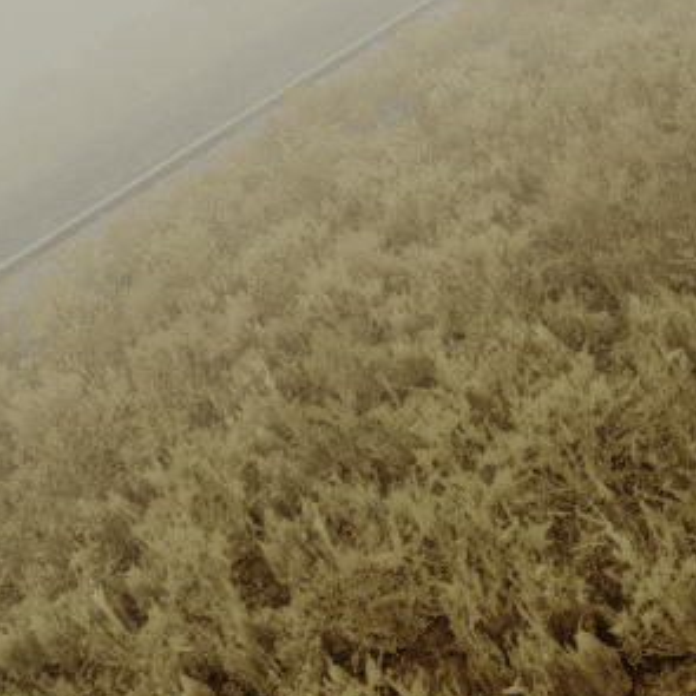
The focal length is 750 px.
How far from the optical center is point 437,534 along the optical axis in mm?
3028

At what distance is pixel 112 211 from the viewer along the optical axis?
10.5 metres

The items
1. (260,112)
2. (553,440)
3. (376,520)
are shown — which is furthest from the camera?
(260,112)

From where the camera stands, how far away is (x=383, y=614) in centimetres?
324

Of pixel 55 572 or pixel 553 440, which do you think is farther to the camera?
pixel 55 572

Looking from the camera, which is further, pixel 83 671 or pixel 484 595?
pixel 83 671

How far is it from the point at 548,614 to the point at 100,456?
3.08 m

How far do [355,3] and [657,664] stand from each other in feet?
44.1

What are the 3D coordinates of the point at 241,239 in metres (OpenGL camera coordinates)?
(-1.03, 1.07, -7.09)

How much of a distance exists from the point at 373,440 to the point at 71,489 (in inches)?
83.5

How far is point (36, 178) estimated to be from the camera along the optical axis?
14660mm

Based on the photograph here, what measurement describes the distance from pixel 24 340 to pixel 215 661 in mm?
5159

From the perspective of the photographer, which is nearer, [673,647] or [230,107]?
[673,647]

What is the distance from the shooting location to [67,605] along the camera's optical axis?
4.18 meters

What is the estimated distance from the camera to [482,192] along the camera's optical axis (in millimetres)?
5877

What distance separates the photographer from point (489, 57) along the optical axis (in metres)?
7.65

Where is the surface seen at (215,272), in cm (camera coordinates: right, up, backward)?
(-114, 67, -636)

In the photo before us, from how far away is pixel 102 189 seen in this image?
11130 millimetres

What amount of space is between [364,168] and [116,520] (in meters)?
3.56

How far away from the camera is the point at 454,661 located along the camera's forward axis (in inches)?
127

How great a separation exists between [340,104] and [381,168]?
3127mm

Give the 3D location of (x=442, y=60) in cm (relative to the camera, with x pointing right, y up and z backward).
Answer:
(113, 349, -874)

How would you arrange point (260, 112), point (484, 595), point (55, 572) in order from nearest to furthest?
point (484, 595) < point (55, 572) < point (260, 112)
